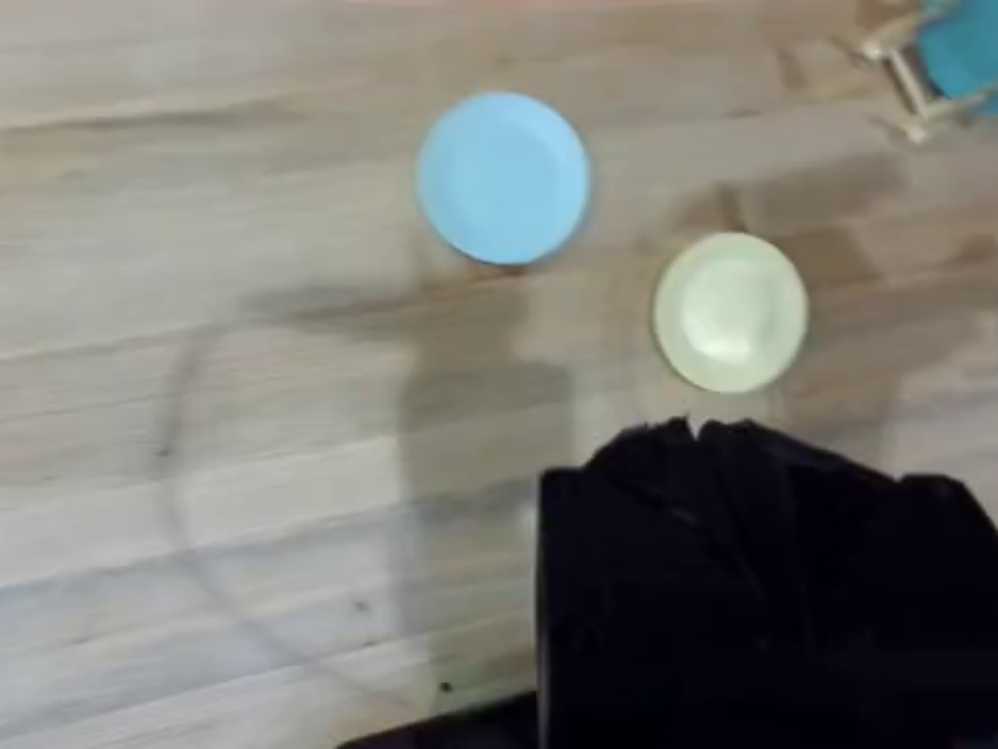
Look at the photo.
Question: With the gripper opened to 19 centimeters, will the blue plate located at (502, 159) fit between the fingers?
Answer: yes

